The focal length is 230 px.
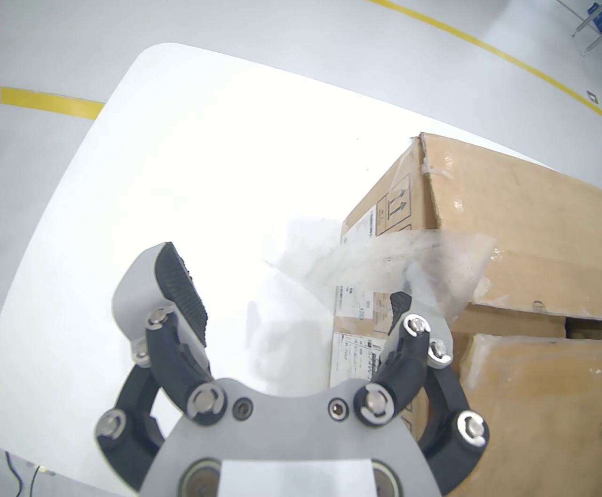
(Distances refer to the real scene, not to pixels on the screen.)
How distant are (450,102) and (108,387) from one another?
1.84 meters

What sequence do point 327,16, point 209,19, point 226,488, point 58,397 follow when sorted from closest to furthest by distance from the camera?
point 226,488 < point 58,397 < point 209,19 < point 327,16

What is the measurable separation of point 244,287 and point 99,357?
0.17 m

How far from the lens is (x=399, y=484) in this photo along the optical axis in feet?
0.16

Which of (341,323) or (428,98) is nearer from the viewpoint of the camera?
(341,323)

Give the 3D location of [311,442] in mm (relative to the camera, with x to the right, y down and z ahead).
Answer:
(4, 47, 53)

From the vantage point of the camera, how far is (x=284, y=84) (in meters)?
0.35

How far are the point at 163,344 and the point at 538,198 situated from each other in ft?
0.81

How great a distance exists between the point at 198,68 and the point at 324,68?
3.715 feet

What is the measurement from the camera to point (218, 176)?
29.7 centimetres

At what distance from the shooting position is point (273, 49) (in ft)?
3.77

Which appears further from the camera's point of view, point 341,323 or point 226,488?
point 341,323

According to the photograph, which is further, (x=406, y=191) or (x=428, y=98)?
(x=428, y=98)

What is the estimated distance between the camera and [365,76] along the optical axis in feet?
3.94

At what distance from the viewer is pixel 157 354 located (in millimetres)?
71

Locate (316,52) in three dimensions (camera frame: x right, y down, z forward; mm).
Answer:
(128, -1086, 1189)

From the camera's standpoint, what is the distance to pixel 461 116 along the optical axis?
124.5 centimetres

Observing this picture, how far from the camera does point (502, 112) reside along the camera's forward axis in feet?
4.35

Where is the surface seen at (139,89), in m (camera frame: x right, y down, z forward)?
(-0.227, -0.237, 0.314)

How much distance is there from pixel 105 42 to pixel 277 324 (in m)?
1.65

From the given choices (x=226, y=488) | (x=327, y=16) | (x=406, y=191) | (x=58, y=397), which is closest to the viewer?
(x=226, y=488)

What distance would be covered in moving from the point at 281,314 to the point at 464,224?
0.20m

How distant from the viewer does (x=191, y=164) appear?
296 millimetres
